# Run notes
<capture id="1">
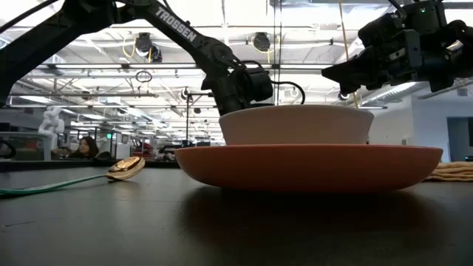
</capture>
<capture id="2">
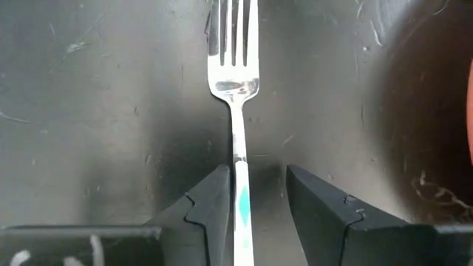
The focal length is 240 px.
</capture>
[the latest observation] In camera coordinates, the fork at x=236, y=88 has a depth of 4.1 inches.
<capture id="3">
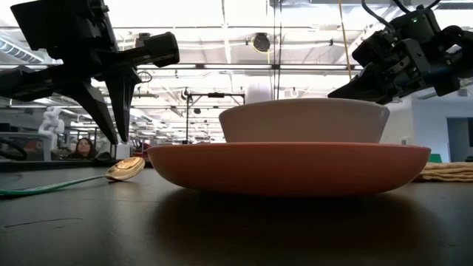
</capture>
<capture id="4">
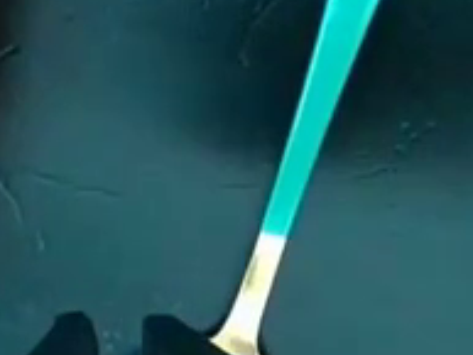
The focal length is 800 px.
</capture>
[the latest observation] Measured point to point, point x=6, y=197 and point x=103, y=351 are 1.4 inches apart.
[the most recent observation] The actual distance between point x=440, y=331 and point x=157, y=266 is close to 1.9 inches.
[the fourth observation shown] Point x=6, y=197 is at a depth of 5.8 inches.
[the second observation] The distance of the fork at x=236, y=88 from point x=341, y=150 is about 2.3 inches.
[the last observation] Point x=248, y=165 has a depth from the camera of 5.4 inches.
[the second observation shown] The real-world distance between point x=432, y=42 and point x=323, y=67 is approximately 2.5 inches.
